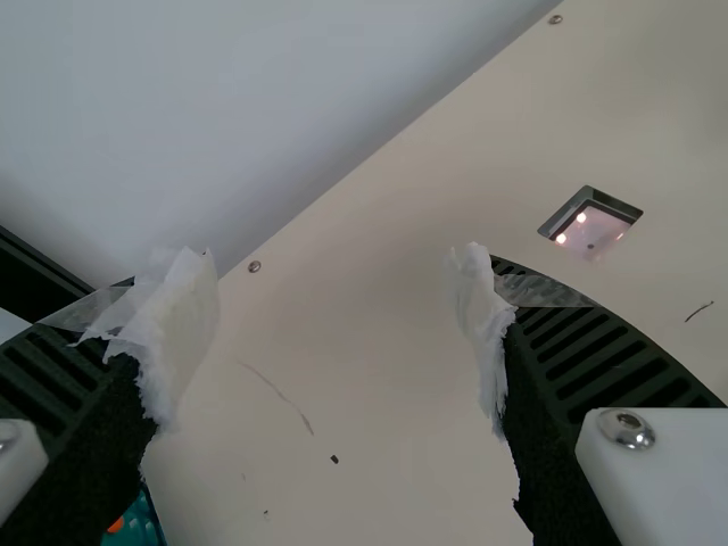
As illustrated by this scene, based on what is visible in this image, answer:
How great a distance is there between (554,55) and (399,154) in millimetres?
200

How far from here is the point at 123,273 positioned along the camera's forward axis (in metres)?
0.43

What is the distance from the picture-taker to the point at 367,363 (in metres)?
0.34

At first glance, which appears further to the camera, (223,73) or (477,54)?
(477,54)

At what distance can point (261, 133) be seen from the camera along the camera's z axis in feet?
1.44

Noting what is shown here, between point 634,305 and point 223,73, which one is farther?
point 223,73

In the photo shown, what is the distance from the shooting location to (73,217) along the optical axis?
37.8 centimetres

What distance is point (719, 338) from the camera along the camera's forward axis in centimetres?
27.2

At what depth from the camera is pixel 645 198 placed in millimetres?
340

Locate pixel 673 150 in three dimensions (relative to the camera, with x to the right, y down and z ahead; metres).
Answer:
(0.251, -0.094, 0.356)

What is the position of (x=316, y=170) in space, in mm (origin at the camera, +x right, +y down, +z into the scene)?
(-53, -107, 496)

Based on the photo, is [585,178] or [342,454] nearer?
[342,454]

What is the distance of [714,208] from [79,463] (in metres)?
0.40

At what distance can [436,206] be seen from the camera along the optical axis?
400 mm

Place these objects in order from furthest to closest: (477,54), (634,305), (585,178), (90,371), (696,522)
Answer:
(477,54) > (585,178) > (634,305) > (90,371) > (696,522)

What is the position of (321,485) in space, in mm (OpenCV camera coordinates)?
(-29, 147, 297)

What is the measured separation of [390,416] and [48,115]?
0.34m

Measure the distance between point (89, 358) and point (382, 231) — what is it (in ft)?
1.07

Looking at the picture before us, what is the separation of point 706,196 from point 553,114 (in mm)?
151

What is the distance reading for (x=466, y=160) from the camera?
420mm

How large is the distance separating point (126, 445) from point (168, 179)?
0.36m

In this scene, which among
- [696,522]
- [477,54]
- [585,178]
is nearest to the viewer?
[696,522]

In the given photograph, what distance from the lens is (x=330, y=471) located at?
0.983 ft
